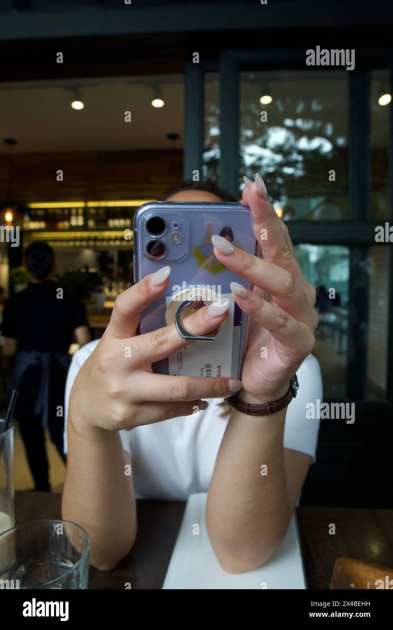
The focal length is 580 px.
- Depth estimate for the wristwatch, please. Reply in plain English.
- 43.9 centimeters or so.
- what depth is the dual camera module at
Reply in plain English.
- About 38.2 centimeters from the camera.
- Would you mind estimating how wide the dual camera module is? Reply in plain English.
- About 2.8 centimeters, judging by the image.
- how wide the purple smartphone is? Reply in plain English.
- About 8.2 centimeters, judging by the image.
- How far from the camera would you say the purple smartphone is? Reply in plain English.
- The camera is 38.7 centimeters from the purple smartphone.
